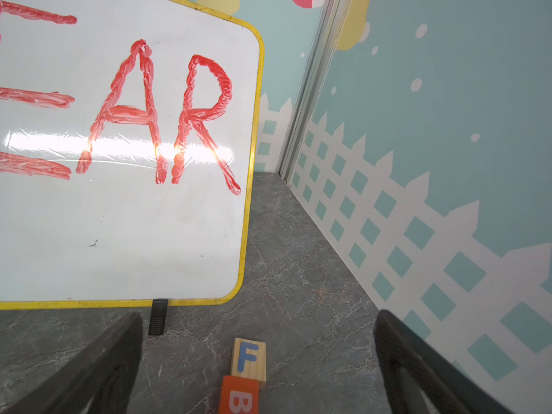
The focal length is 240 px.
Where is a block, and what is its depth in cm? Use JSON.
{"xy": [248, 364], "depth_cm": 20.7}
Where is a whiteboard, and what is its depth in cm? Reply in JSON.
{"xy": [42, 232], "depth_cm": 20.3}
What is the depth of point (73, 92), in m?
0.214
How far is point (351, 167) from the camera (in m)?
0.411
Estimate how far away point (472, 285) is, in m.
0.249
